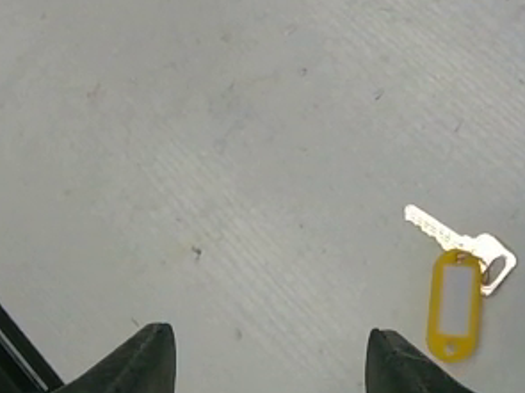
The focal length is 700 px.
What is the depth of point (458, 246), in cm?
30.8
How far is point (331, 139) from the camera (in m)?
0.327
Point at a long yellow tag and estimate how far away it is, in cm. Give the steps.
Pixel: (454, 299)
Opposite edges: (450, 362), (459, 252)
Size in pixels = √((459 - 450)² + (362 - 252)²) = 110 px
Actual size ≈ 4.7 cm
Depth = focal length · actual size / size in pixels = 700 · 4.7 / 110 = 29.9 cm
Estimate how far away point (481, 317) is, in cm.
30.6
